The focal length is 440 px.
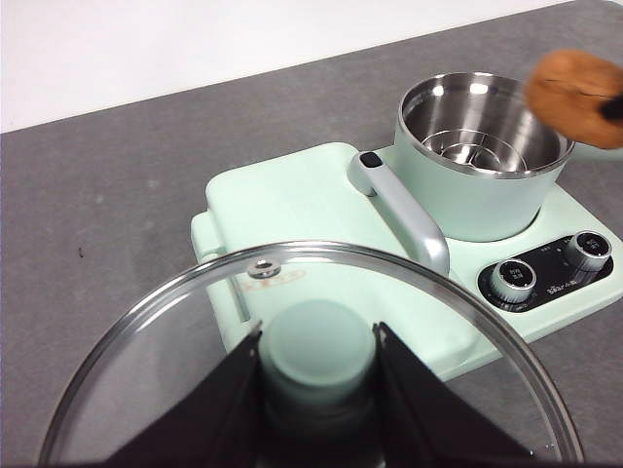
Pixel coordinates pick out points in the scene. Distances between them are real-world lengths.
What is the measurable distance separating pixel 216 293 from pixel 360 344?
9.2 cm

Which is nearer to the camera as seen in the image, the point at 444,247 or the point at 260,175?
the point at 444,247

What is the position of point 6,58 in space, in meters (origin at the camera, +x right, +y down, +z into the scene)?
(-0.407, -0.229, 0.574)

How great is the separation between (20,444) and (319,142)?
462 millimetres

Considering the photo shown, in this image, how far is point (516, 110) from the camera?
0.450 meters

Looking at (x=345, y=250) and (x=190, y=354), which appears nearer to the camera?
(x=190, y=354)

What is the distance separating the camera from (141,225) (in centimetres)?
51.7

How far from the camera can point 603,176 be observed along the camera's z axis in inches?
22.19

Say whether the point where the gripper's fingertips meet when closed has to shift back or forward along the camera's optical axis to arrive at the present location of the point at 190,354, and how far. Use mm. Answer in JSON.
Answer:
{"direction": "forward", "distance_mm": 49}

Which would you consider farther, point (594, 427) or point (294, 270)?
point (594, 427)

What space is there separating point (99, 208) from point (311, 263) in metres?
0.436

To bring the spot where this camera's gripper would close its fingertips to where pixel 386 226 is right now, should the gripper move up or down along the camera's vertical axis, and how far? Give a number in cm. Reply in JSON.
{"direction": "up", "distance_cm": 3.7}

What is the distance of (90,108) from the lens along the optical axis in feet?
2.188

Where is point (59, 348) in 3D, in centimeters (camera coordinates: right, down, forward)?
(-24.1, 10.6, 41.4)

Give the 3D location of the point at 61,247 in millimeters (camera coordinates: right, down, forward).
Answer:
(-286, 14, 496)

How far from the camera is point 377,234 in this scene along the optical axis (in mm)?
387

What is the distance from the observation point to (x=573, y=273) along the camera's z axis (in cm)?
39.6

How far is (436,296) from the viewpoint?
0.609 feet

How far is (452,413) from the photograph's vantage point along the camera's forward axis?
0.077m

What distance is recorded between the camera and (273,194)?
42.3 centimetres

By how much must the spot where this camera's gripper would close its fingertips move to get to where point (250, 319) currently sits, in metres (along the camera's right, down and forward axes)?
(-0.029, 0.005, 0.058)

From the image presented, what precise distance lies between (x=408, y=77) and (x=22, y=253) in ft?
1.953

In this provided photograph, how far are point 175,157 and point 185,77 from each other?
0.171 m

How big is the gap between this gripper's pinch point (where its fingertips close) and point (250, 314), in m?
0.066

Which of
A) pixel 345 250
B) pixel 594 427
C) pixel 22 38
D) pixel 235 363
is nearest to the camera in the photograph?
pixel 235 363

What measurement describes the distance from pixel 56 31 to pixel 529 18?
818mm

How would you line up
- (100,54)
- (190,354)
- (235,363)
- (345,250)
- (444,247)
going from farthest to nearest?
1. (100,54)
2. (444,247)
3. (345,250)
4. (190,354)
5. (235,363)
